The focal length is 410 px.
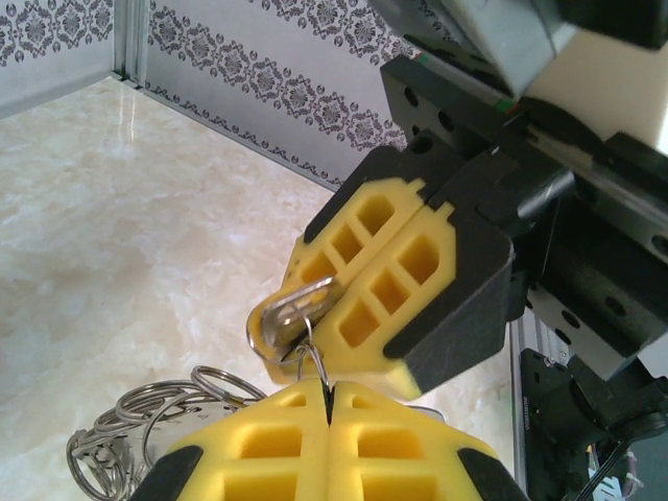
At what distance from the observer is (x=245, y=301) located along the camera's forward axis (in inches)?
17.41

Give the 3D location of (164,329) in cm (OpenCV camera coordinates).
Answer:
(-15.4, 7.1, 38.7)

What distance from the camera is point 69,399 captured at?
1.046 feet

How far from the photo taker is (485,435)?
0.432 meters

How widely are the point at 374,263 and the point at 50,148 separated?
0.535 metres

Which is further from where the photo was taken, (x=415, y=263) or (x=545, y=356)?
(x=545, y=356)

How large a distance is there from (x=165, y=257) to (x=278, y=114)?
354mm

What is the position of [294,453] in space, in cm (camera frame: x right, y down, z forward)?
(-0.6, 3.5, 7.3)

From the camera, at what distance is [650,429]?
0.356 m

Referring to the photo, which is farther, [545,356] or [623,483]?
[545,356]

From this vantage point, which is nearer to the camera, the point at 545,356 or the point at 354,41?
the point at 545,356

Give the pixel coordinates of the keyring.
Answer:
(158,422)

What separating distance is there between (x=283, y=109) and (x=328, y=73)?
0.100 m

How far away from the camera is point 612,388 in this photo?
1.221 feet

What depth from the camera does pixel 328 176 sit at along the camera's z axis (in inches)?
28.75

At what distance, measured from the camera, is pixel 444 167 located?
0.108 meters

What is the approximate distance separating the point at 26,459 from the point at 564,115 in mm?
371

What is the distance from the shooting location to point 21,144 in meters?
0.481
